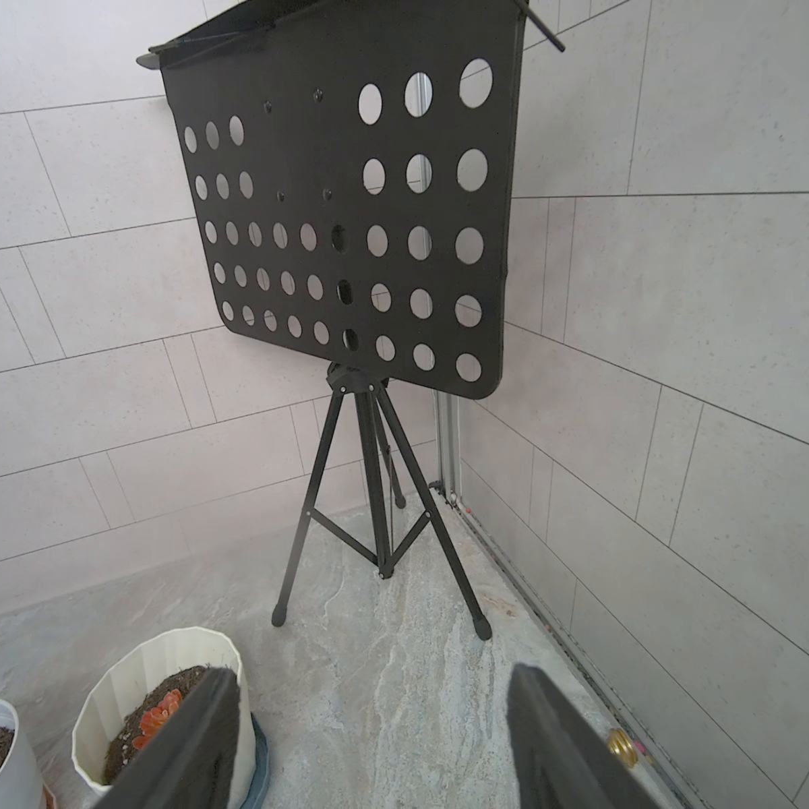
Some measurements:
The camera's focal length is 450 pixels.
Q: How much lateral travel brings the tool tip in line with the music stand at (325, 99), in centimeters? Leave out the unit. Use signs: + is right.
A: -4.0
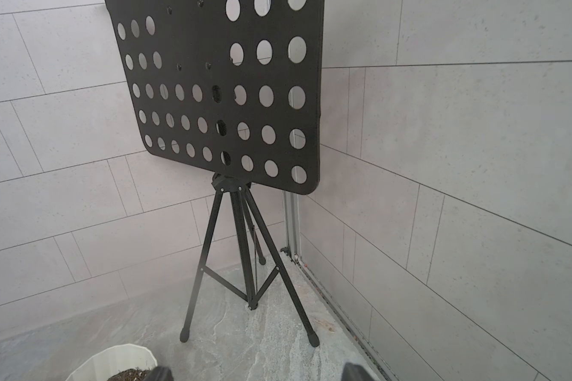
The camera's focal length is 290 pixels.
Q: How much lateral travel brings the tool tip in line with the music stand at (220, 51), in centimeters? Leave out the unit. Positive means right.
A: -4.8
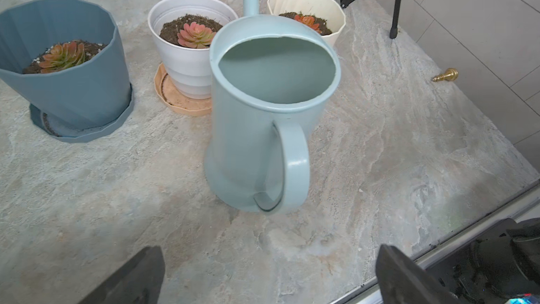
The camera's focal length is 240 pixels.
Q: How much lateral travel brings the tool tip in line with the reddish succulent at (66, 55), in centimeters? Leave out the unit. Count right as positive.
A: -26.1
